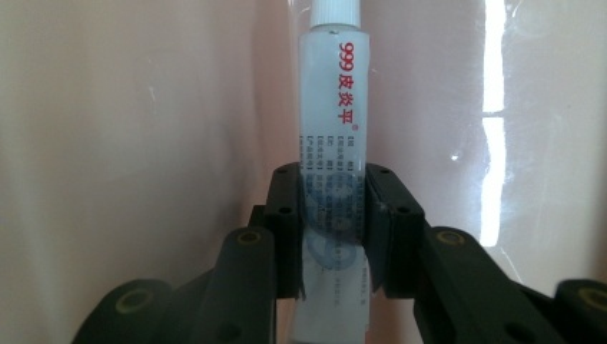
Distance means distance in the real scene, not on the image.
The distance from the spot at pixel 289,225 to the spot at pixel 239,234 is 1.2 cm.
The camera is separated from the spot at pixel 302,40 by 9.0 cm.
The distance between the lens and the spot at pixel 334,149 is 9.3 cm.
Checking the spot at pixel 382,311 against the spot at pixel 289,225, the farther from the camera turns out to be the spot at pixel 382,311.
The spot at pixel 407,85 is at a depth of 13.4 cm.
In this image, the depth of the spot at pixel 239,234 is roughly 7.3 cm.
